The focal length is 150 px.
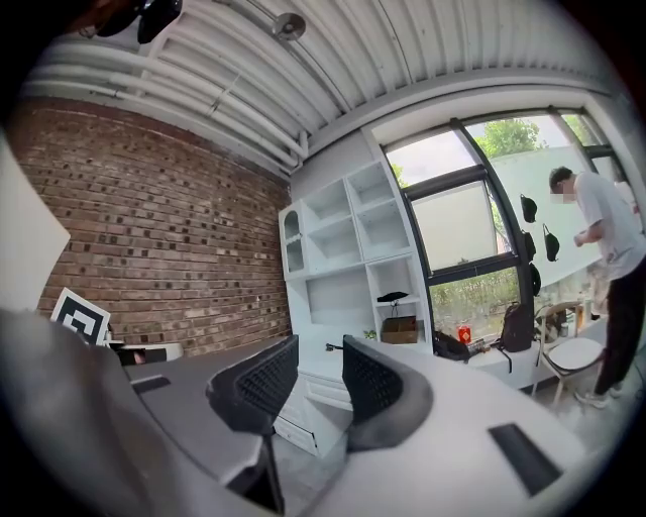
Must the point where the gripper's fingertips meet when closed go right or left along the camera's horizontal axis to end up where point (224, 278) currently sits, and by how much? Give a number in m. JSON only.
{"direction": "left", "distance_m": 0.660}

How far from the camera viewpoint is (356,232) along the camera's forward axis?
0.91 m

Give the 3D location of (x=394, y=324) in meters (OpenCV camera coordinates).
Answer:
(0.436, 0.377, 0.839)

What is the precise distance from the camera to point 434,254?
1.19 m

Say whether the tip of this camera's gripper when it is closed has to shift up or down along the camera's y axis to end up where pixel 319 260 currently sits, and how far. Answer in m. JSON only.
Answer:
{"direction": "up", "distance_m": 0.072}

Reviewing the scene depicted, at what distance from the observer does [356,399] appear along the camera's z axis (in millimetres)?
77

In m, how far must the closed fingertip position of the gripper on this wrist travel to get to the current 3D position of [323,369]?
0.70

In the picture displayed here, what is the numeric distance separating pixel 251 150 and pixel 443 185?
1.80 meters

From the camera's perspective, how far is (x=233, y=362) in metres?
0.06

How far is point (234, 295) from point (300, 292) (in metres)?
0.56

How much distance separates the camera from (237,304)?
971 millimetres

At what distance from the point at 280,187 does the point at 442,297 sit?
2002 millimetres

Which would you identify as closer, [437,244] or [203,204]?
[203,204]

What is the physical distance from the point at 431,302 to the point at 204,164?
2230mm

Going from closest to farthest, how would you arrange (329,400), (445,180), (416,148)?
(329,400) < (445,180) < (416,148)

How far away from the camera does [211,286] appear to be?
2.776 feet

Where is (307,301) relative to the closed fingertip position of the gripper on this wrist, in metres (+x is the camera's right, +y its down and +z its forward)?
(-0.132, 0.308, 1.276)

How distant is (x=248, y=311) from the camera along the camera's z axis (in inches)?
40.43

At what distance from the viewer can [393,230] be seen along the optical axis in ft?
3.33

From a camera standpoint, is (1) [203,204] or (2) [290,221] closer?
(1) [203,204]

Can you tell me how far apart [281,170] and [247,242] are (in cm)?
111.2

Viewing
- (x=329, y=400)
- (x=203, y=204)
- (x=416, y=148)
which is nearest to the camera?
(x=329, y=400)

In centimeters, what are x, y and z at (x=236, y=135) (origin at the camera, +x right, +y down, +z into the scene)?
(-74.4, -110.2, 99.3)

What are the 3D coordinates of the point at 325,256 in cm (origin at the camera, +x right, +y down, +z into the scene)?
(2.7, -4.6, 128.0)

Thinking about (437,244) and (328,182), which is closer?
(437,244)

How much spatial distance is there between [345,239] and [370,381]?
1194 millimetres

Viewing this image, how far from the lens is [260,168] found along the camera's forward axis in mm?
1402
